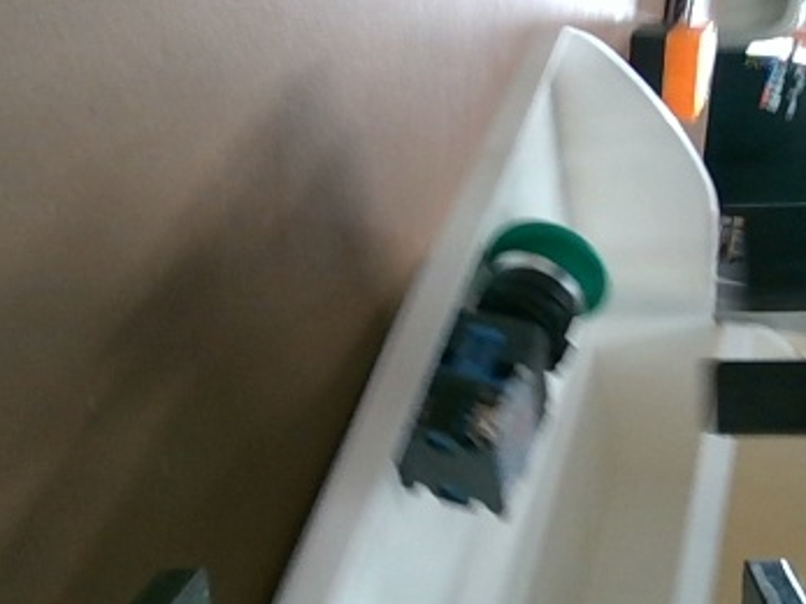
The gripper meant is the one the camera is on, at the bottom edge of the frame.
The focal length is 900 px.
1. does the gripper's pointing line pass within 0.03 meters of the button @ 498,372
yes
